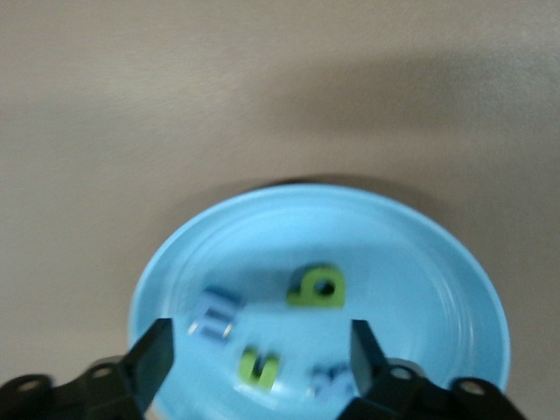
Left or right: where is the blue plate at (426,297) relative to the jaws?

Right

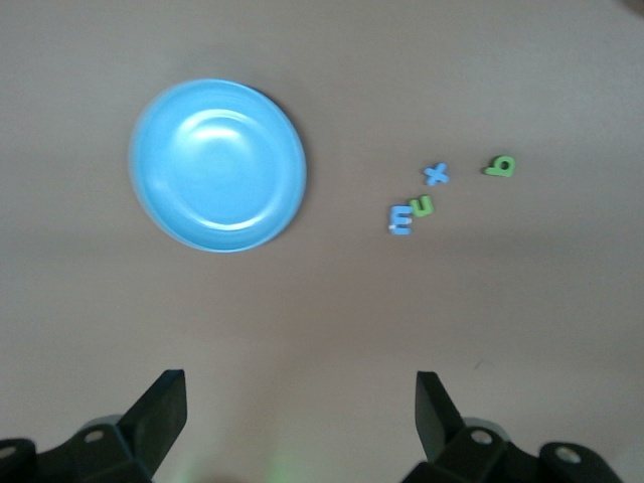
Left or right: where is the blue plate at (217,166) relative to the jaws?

Left

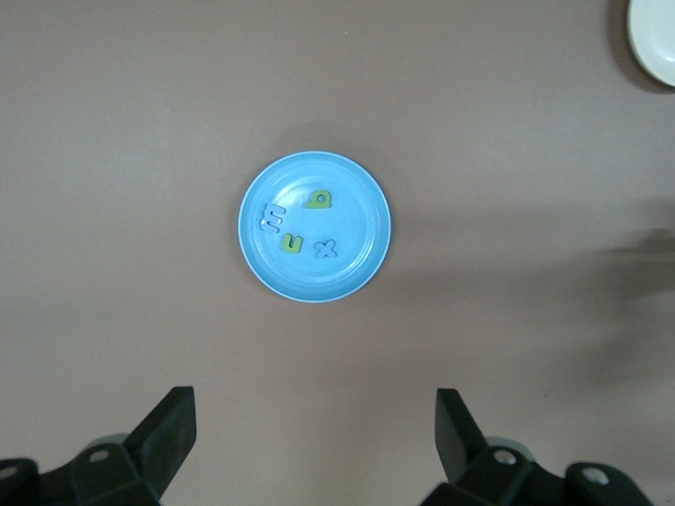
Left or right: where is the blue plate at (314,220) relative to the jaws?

Left

